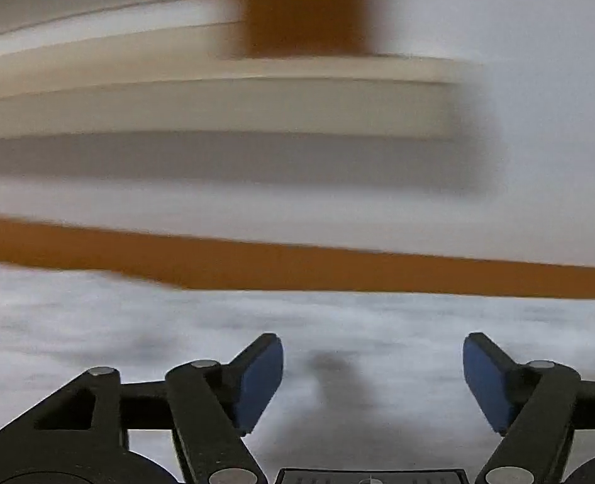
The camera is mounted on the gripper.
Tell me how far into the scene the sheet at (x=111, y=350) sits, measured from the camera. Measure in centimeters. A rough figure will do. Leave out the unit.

18

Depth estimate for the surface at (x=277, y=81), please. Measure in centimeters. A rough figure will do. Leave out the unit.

20

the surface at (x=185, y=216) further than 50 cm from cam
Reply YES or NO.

NO

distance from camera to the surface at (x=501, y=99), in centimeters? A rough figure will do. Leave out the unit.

21

